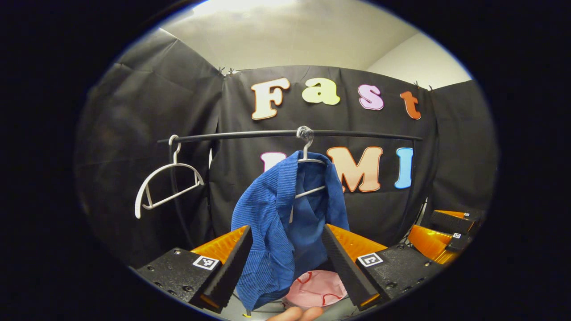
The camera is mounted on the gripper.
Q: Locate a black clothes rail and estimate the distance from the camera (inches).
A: x=285, y=133, 13.3 inches
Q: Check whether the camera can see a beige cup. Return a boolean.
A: False
